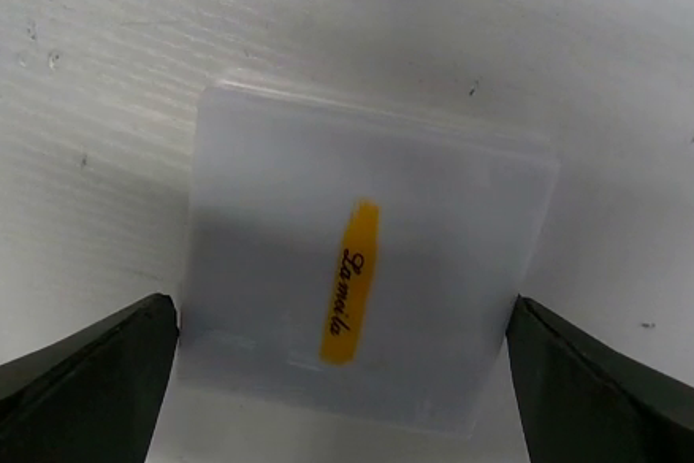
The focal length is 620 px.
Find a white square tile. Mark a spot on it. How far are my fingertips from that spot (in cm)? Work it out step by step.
Where the fingertips would meet: at (340, 310), depth ≈ 14.9 cm
White square tile: at (366, 281), depth ≈ 14.4 cm
Ahead = object depth − fingertip depth = 14.4 − 14.9 = -0.5 cm
Right of the fingertips ≈ 0.6 cm
Down from the fingertips ≈ -0.7 cm
Total distance = √(ahead² + right² + down²) = √((-0.5)² + 0.6² + (-0.7)²) = 1.0 cm
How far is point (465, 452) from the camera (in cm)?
17.4
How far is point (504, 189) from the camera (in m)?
0.14
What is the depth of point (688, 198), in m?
0.14
